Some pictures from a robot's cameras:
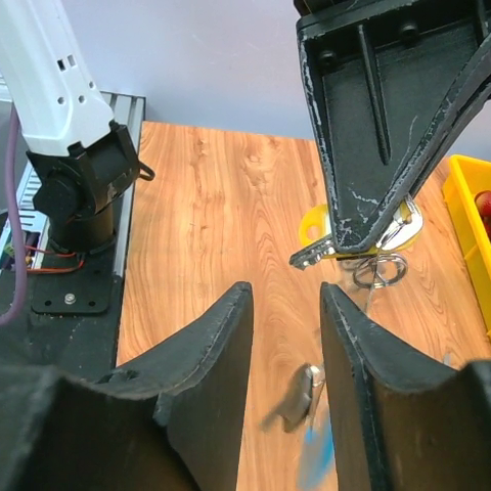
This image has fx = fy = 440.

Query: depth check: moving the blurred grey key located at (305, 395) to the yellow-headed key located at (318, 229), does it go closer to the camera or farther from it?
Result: Closer
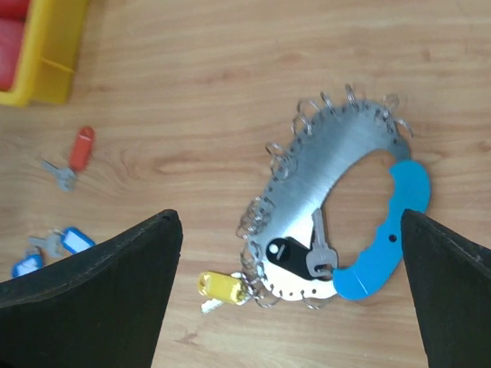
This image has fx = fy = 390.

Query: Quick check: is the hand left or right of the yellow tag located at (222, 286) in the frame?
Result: Right
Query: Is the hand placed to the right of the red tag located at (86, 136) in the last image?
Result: Yes
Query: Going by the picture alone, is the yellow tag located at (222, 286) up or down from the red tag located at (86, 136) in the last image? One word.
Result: Down
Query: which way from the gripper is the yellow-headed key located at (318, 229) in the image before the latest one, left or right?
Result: Right
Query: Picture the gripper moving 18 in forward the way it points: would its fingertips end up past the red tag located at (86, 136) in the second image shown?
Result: Yes
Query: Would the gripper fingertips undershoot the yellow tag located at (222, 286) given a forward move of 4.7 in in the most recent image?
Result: No
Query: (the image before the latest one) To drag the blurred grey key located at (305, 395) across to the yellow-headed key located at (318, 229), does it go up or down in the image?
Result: Up
